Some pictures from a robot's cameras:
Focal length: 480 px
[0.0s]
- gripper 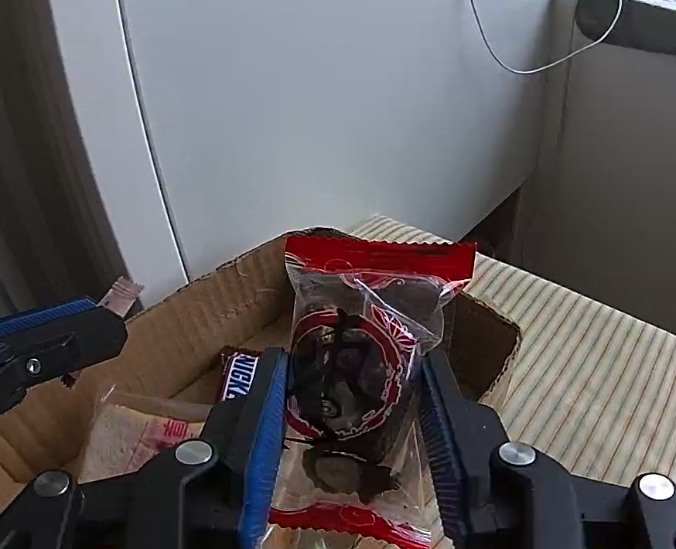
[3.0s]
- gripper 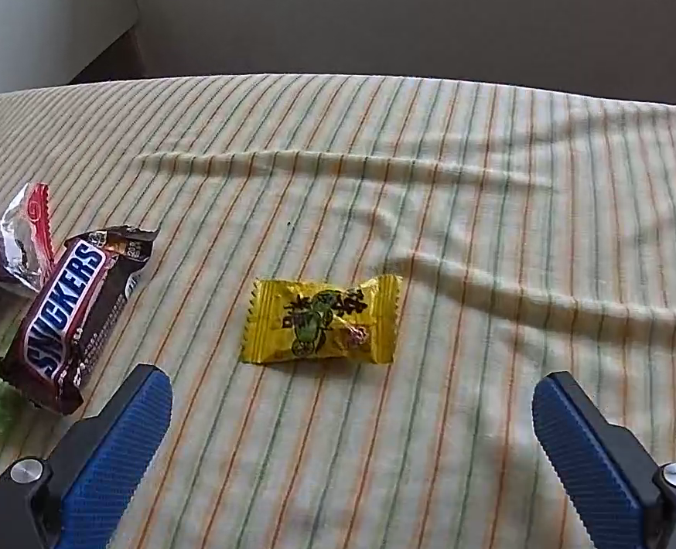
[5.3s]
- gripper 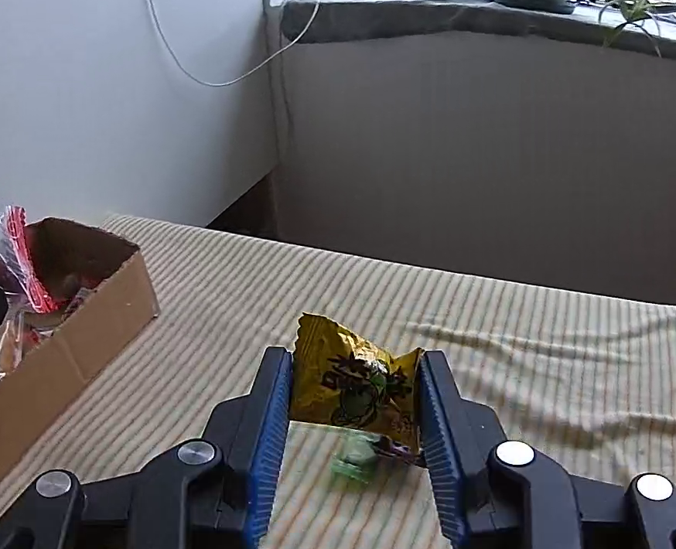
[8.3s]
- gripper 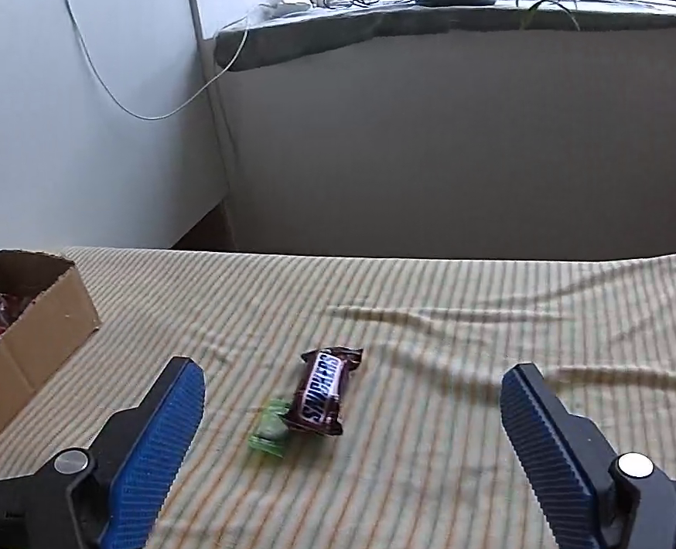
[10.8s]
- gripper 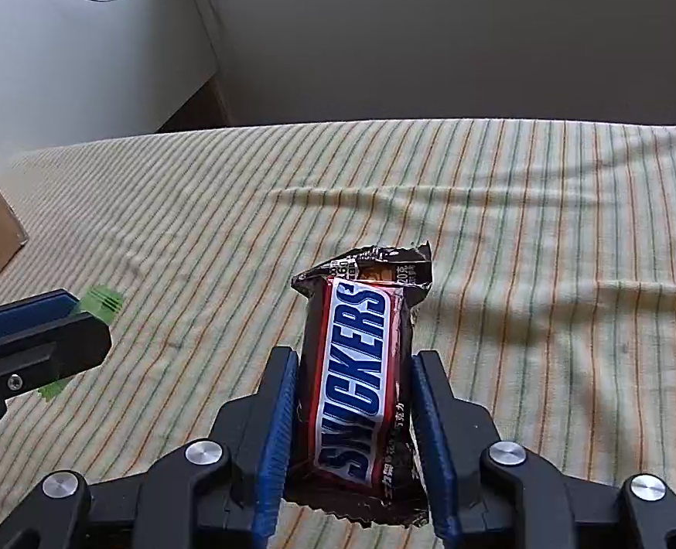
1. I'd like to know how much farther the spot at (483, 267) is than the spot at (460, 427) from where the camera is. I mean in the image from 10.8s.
about 11.1cm
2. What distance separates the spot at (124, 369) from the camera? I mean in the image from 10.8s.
about 20.7cm
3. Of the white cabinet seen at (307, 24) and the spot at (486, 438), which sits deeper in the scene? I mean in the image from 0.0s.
the white cabinet seen at (307, 24)
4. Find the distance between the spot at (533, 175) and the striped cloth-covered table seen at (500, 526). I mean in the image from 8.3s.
about 63.9cm
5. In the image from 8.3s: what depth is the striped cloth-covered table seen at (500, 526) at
about 20.2cm
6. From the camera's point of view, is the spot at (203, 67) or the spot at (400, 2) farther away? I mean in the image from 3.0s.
the spot at (203, 67)
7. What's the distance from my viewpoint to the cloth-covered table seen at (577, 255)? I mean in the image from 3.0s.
about 15.2cm
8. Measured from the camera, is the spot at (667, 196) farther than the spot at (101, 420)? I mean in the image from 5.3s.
yes
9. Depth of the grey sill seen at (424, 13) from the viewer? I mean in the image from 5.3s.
about 64.8cm
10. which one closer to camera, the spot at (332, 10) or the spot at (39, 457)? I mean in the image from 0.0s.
the spot at (39, 457)
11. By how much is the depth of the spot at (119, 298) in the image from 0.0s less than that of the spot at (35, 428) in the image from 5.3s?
10.0cm
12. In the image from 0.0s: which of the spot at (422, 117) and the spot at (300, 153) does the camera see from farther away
the spot at (422, 117)
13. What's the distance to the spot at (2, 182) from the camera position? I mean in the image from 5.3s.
about 39.4cm
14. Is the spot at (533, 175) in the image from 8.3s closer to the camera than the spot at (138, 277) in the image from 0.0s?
no
